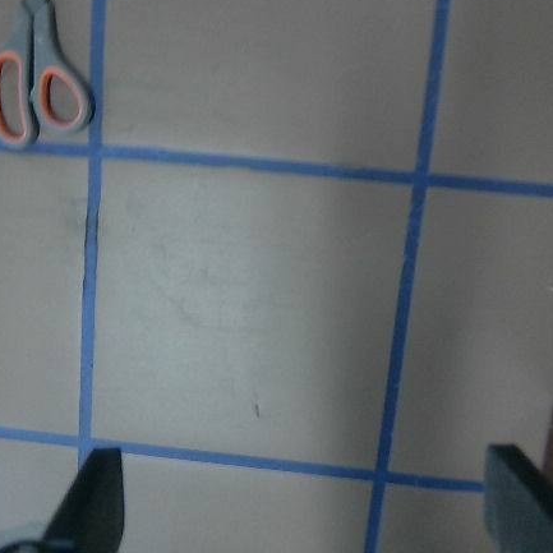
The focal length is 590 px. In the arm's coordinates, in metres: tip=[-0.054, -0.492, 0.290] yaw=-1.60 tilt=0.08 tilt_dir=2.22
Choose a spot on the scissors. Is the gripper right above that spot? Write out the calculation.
Scissors: pixel (30, 51)
Where the gripper would land: (295, 263)
Offset right in the image ≈ -0.194 m
Offset up in the image ≈ 0.157 m
Image right, in the arm's axes = (cos(yaw), sin(yaw)) = (cos(-1.60), sin(-1.60)) = (-0.029, -1.000)
Image up, in the arm's axes = (-sin(yaw), cos(yaw)) = (1.000, -0.029)
Move = offset right × image right + offset up × image up = -0.194 × (-0.029, -1.000) + 0.157 × (1.000, -0.029) = (0.163, 0.189) m
Target = tip + move = (-0.054, -0.492) + (0.163, 0.189) = (0.109, -0.303) m
Length of the move = √(0.163² + 0.189²) = 0.250 m
Lined up (within 0.02 m)? 0.250 ≥ 0.02, so no
